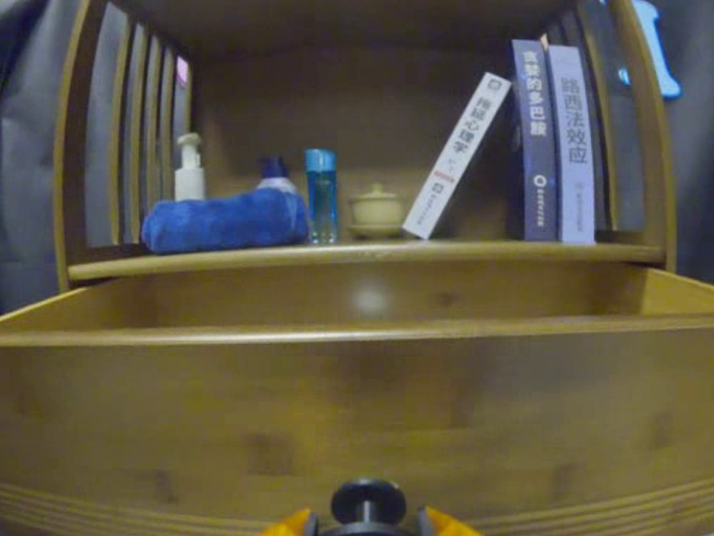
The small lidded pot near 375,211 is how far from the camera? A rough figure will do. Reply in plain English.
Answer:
It's about 61 cm away.
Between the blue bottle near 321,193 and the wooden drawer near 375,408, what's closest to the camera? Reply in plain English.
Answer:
The wooden drawer is closest.
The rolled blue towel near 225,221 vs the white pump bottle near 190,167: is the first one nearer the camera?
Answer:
yes
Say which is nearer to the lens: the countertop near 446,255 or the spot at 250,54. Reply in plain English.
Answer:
The countertop near 446,255 is closest.
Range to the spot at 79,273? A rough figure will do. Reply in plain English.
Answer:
About 37 cm.
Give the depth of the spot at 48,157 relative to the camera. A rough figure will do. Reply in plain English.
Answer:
67 cm, roughly.
